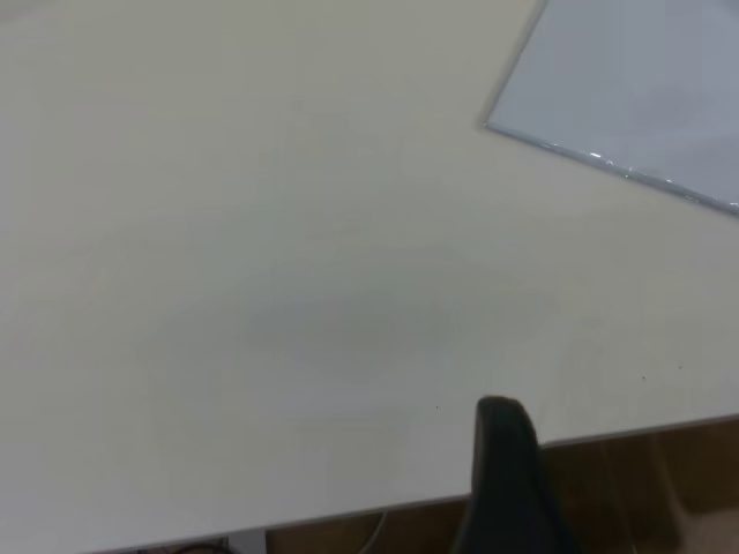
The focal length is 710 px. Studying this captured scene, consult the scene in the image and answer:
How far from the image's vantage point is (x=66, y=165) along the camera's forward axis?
0.56 meters

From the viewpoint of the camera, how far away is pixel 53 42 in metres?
0.62

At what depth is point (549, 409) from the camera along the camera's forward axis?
471mm

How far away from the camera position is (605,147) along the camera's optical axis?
55.3 centimetres

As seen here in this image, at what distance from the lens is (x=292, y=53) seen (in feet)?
1.98

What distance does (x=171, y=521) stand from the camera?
0.45 metres

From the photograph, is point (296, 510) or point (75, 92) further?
point (75, 92)

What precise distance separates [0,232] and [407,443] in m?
0.34

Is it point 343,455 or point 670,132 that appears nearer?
point 343,455

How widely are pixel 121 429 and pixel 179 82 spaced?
29.2cm

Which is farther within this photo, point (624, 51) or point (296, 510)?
point (624, 51)

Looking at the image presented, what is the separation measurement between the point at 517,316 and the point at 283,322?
0.17 metres

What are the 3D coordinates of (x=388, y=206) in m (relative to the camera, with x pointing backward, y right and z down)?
(-0.539, 0.009, -0.061)

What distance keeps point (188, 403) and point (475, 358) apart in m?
0.20

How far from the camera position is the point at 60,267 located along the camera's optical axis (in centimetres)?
52.4

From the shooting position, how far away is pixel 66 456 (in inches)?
18.36

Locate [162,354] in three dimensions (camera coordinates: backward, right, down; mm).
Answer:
(-494, -149, 48)

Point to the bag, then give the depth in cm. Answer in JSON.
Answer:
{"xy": [647, 92], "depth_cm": 57.1}
